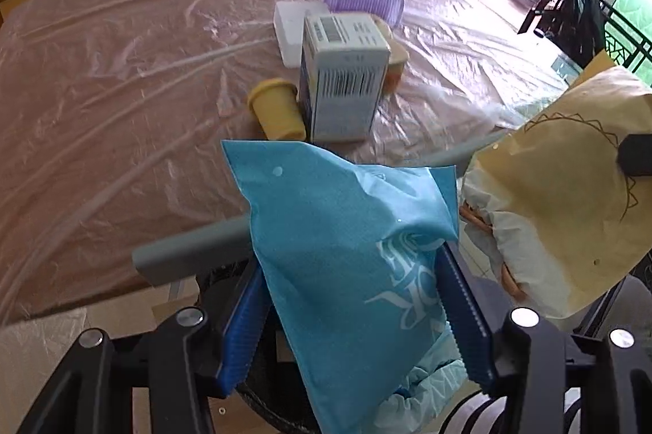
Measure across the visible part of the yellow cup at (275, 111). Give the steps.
Actual span ≈ 3.0 cm
Opposite edges: (254, 116), (298, 107)
Span in pixels = √((298 − 254)² + (116 − 107)²) = 45 px
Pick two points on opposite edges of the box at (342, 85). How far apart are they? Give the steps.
Actual span ≈ 8.9 cm
Opposite edges: (338, 142), (349, 13)
Span in pixels = √((349 − 338)² + (142 − 13)²) = 129 px
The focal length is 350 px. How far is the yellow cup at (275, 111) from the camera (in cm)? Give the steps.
Distance = focal length × actual span ÷ span in pixels = 350 × 3.0 ÷ 45 = 23.3 cm
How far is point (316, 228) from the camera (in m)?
0.099
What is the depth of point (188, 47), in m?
0.279
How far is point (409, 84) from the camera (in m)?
0.307
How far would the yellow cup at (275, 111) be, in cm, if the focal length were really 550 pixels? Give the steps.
Distance = focal length × actual span ÷ span in pixels = 550 × 3.0 ÷ 45 = 36.7 cm
